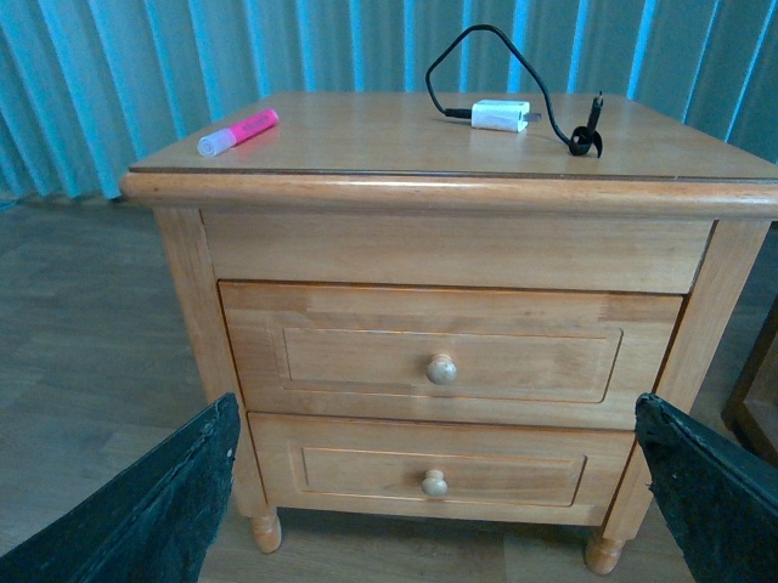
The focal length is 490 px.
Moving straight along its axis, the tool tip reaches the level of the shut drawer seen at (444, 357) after 9.8 inches.
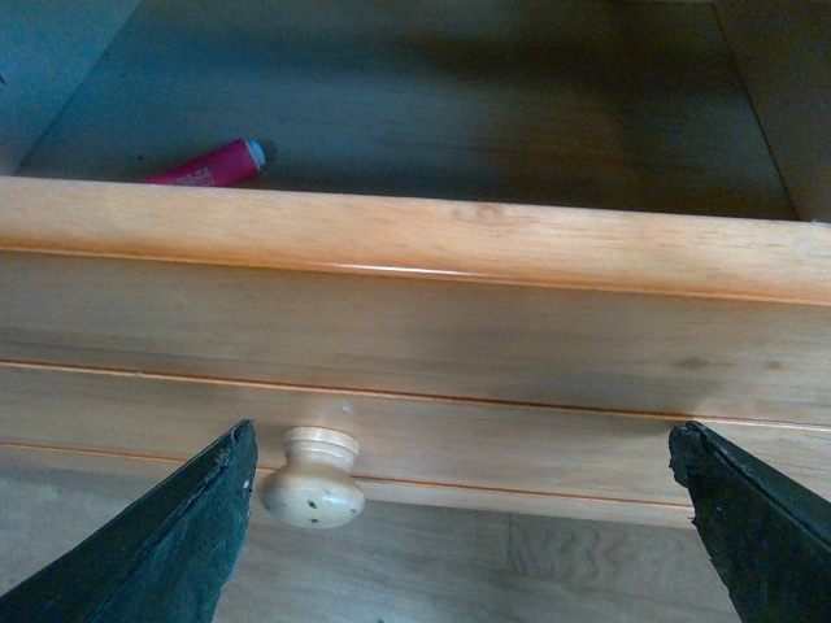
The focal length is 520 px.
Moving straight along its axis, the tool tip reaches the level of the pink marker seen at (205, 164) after 5.9 inches.
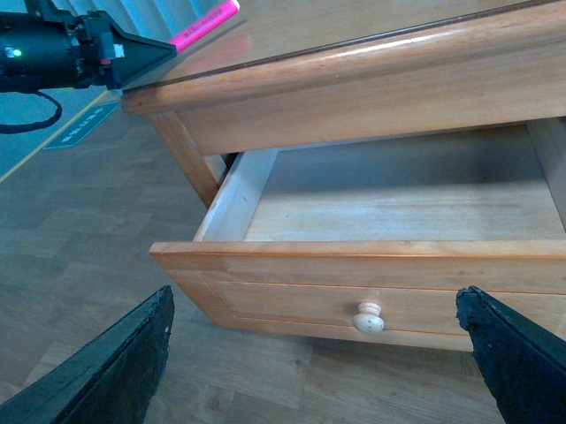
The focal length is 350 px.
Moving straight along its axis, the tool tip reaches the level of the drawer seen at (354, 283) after 5.1 inches.
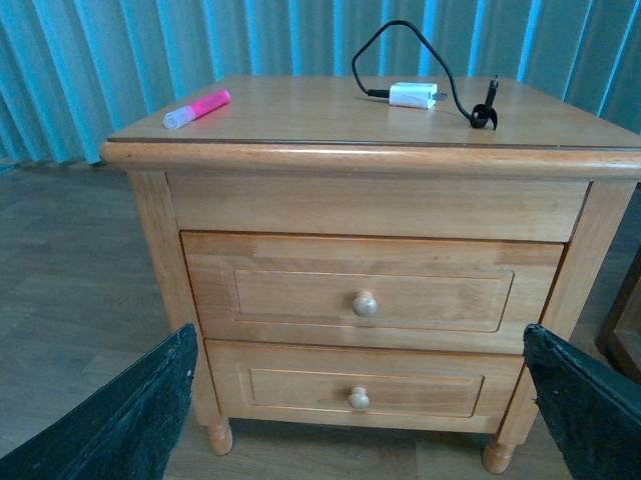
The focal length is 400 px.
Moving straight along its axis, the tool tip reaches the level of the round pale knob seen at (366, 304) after 9.4 inches.
